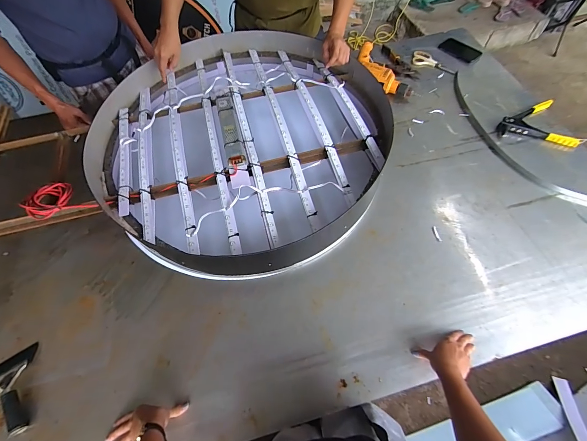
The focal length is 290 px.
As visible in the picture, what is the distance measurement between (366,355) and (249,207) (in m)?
0.517

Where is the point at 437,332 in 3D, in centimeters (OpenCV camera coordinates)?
(34.7, 27.0, 68.8)

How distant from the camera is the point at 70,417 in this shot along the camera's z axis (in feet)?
2.073

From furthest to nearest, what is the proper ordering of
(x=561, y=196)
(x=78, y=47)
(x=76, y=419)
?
(x=78, y=47)
(x=561, y=196)
(x=76, y=419)

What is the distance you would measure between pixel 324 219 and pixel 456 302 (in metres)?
0.404

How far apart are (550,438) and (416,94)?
56.76 inches

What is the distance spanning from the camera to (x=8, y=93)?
170.9 cm

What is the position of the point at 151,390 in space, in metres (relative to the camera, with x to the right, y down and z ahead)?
(-0.324, 0.389, 0.653)

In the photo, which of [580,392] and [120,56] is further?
[580,392]

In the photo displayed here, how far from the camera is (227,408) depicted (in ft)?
2.091

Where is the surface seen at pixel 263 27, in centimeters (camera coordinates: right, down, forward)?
(-11.3, -73.0, 107.9)

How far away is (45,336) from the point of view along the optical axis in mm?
720

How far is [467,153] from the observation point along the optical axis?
0.996 metres

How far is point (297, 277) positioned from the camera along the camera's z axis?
0.764m

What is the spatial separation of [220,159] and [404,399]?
1274mm

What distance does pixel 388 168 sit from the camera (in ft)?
3.115

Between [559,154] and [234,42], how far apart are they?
4.095ft

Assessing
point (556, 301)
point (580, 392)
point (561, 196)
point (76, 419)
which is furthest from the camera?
point (580, 392)

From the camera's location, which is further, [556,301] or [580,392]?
[580,392]

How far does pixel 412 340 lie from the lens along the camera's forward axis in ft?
2.271

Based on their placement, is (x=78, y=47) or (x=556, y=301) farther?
(x=78, y=47)

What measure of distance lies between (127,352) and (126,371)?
0.135ft

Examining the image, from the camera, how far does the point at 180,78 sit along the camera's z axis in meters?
1.114
